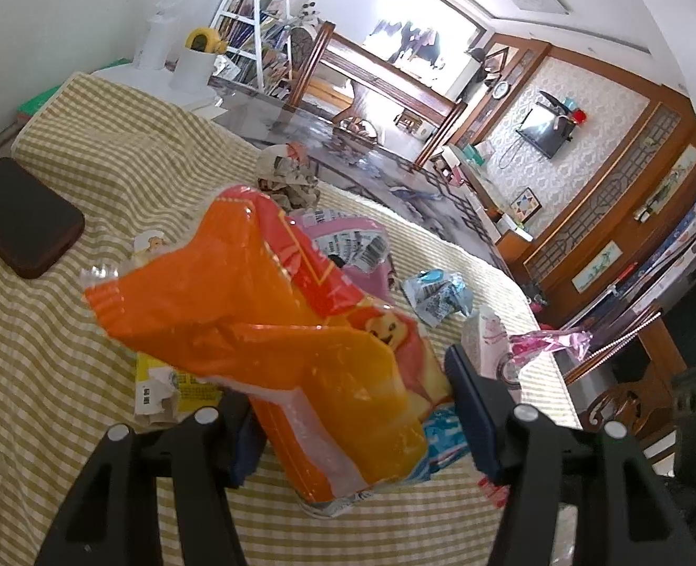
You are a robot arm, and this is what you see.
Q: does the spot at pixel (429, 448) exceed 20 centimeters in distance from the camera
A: No.
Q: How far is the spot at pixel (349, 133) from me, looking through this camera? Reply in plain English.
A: The camera's distance to the spot at pixel (349, 133) comes out to 69.3 centimeters.
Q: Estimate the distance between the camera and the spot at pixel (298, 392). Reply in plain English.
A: The spot at pixel (298, 392) is at a depth of 7.4 centimeters.
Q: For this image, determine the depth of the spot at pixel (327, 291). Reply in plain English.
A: Relative to the camera, the spot at pixel (327, 291) sits at a depth of 8.8 centimeters.
